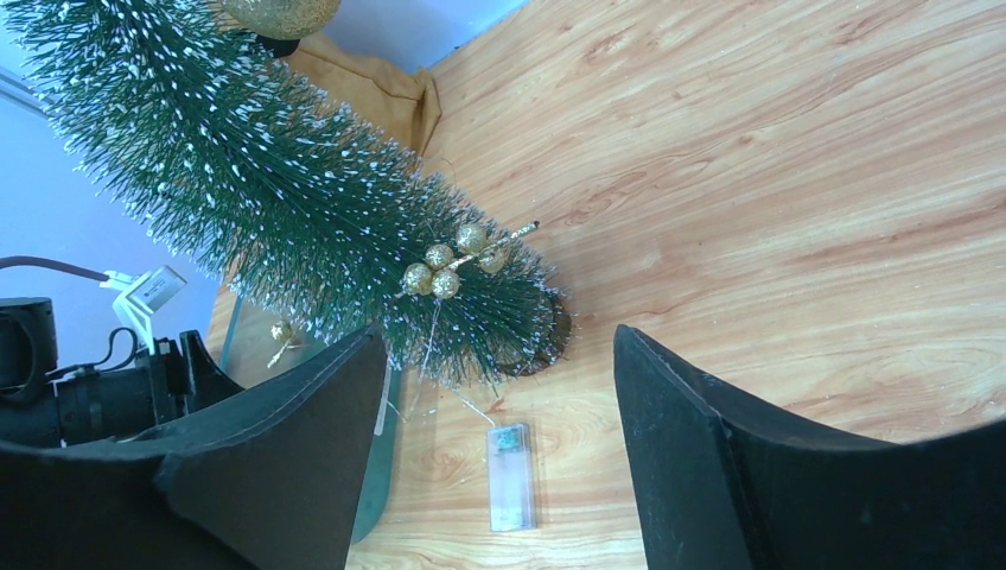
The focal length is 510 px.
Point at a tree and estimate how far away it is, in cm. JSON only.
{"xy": [271, 184], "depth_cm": 18.6}
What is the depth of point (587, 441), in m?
0.38
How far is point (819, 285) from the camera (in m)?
0.32
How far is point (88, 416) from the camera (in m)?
0.37
